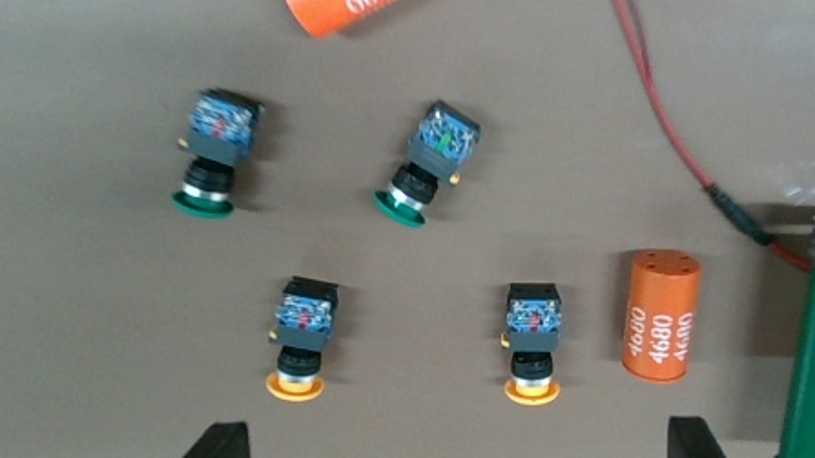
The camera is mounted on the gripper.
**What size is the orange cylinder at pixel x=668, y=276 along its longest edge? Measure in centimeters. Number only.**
8.6

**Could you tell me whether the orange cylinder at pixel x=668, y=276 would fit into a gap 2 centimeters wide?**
No

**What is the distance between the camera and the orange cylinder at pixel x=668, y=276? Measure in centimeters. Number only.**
45.2

